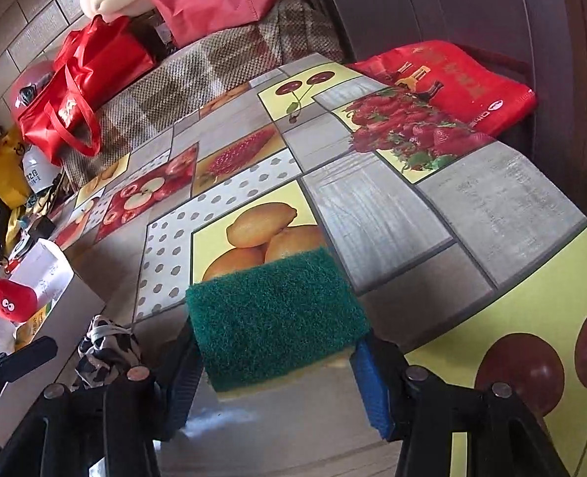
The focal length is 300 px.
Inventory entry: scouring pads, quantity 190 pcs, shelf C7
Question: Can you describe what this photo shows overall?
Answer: A dark two-fingered gripper is at the bottom of the view, with a green scouring pad or sponge between its fingers. Beyond it is a surface printed with fruit pictures and grey tile shapes, with red bags toward the back and a white container holding some items on the left.

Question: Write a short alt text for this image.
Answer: A robot gripper with a green pad between its fingers over a fruit-patterned surface, with red bags in the background.

Question: I wonder if point <402, 360> is further away from the camera than point <69, 267>.
Answer: nope

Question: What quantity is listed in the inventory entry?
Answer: The entry lists a quantity of 190 pcs.

Question: Point <250, 449> and the box near <73, 292>: which is further from the camera?
Answer: box near <73, 292>

Question: Which is further into the scene, the cloth near <107, 346> or the red bag near <453, 89>?
Answer: red bag

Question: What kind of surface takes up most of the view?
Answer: It is a surface with a printed pattern of fruit pictures, grey rectangles and dotted strips.

